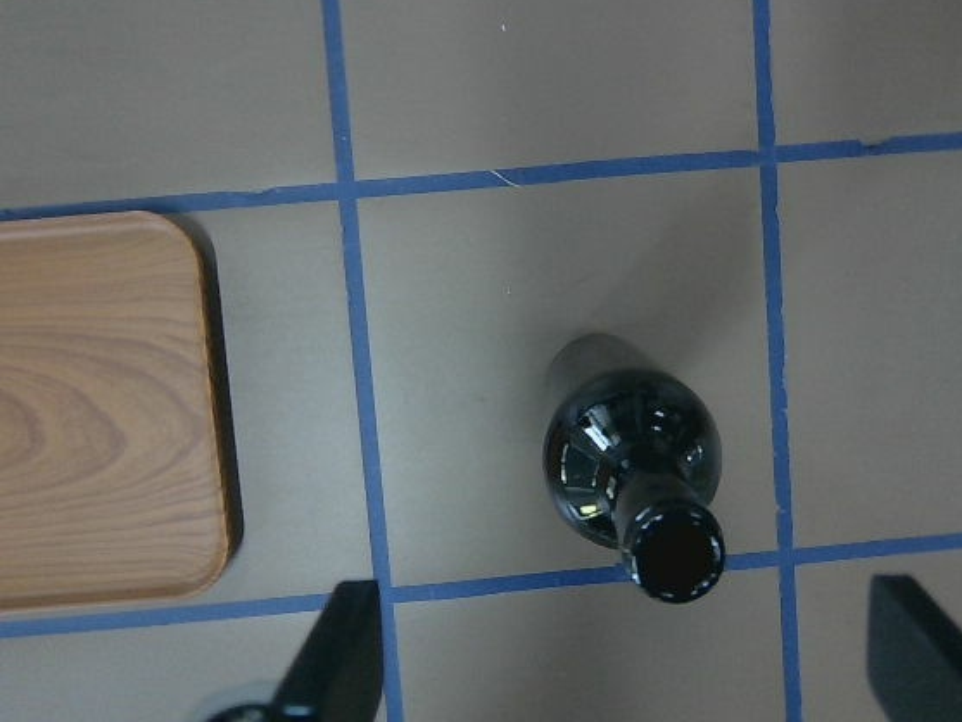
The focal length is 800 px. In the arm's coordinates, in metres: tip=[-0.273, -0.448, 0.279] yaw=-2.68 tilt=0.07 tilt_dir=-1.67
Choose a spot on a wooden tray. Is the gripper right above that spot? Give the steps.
Wooden tray: pixel (113, 472)
Spot straight below the gripper: (579, 443)
Offset right in the image ≈ -0.263 m
Offset up in the image ≈ -0.048 m
Image right, in the arm's axes = (cos(yaw), sin(yaw)) = (cos(-2.68), sin(-2.68)) = (-0.895, -0.445)
Image up, in the arm's axes = (-sin(yaw), cos(yaw)) = (0.445, -0.895)
Move = offset right · image right + offset up · image up = -0.263 · (-0.895, -0.445) + (-0.048) · (0.445, -0.895) = (0.214, 0.160) m
Goal = tip + move = (-0.273, -0.448) + (0.214, 0.160) = (-0.059, -0.288) m
Distance to move = √(0.214² + 0.160²) = 0.267 m
Lined up (within 0.02 m)? 0.267 ≥ 0.02, so no
